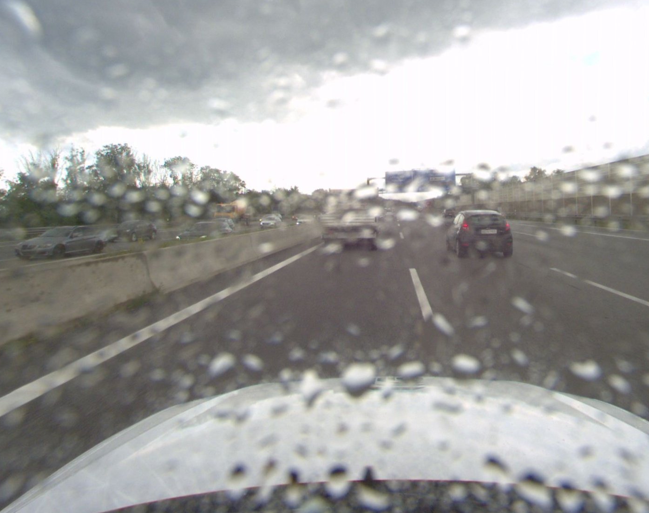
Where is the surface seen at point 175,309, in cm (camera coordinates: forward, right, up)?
(744, -223, -77)

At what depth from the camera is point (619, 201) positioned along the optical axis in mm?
38010

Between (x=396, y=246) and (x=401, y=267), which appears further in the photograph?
(x=396, y=246)

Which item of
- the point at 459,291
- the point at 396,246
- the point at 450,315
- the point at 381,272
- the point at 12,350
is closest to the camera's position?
the point at 12,350

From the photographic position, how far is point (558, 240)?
19.7 m

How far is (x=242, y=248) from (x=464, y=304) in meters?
8.31

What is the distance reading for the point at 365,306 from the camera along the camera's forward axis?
7.20m

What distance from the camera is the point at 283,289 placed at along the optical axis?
29.9ft

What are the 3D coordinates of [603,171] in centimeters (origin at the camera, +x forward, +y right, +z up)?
(4115, 2786, 822)

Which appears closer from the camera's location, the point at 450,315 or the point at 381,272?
the point at 450,315

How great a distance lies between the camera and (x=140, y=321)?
669 centimetres

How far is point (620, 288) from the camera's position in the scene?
7.87 meters

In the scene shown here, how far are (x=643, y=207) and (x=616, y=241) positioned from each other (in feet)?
70.6

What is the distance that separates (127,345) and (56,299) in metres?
1.65

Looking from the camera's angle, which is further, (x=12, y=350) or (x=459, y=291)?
(x=459, y=291)

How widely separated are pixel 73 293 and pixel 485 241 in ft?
30.0

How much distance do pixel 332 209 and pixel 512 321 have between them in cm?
1059

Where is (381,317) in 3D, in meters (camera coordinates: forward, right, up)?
(6.44, 0.84, -0.84)

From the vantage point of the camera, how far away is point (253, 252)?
14.7 m

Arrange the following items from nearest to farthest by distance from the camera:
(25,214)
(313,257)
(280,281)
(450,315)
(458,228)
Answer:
1. (450,315)
2. (280,281)
3. (458,228)
4. (313,257)
5. (25,214)

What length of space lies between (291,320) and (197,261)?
503cm

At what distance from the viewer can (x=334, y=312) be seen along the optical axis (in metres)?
7.00

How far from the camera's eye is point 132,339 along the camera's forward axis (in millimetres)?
5979
